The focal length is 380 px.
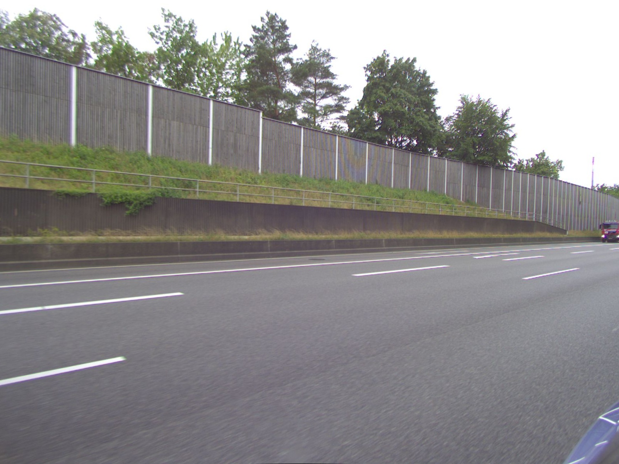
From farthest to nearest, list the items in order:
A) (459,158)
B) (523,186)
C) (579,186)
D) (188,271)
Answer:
(579,186) → (523,186) → (459,158) → (188,271)

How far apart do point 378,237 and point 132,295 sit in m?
20.7

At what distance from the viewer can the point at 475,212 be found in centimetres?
4120

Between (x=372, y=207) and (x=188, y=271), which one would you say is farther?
(x=372, y=207)

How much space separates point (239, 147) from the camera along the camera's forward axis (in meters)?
26.9

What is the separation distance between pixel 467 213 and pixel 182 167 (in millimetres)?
28203

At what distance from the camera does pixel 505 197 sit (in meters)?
50.4

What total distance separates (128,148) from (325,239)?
1265 cm

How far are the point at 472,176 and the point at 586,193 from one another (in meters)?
36.6

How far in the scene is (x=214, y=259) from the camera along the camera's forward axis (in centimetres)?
1845

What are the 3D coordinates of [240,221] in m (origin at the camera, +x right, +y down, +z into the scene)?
(-3.81, -0.56, 20.88)

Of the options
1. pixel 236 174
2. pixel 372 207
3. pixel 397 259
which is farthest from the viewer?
pixel 372 207

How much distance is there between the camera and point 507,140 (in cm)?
5012

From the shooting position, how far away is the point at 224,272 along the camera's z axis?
1313 centimetres

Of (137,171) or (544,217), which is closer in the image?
(137,171)

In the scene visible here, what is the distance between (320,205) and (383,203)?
8.11 m

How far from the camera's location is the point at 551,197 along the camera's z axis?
5716 centimetres

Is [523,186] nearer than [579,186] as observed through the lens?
Yes

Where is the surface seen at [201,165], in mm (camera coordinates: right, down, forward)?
(-6701, -3937, 23558)

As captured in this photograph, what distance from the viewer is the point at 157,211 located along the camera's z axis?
1789 cm

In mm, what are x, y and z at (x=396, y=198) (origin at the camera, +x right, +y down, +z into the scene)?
(6874, -2576, 30622)

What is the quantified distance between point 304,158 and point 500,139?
28.9m

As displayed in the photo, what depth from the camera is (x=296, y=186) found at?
89.0ft
